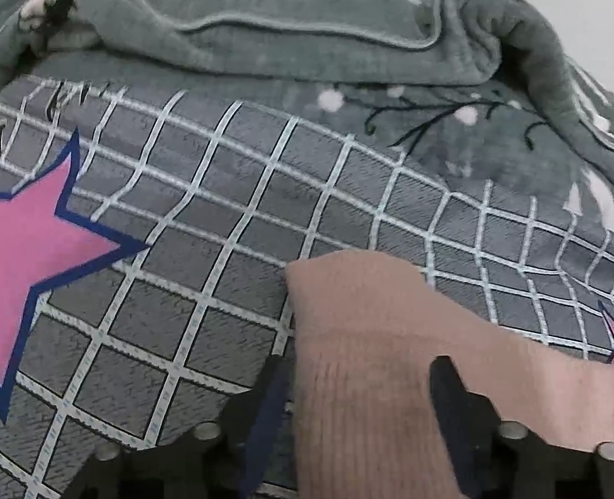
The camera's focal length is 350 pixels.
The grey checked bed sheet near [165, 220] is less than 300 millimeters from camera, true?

yes

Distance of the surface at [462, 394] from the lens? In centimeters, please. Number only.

8.7

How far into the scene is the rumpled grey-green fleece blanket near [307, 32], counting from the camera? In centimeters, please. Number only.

24.4

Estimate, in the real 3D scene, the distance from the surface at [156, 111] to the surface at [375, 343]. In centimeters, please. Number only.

20.6

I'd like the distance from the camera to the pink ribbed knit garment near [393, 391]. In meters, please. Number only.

0.115

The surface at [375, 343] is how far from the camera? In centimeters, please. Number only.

13.1

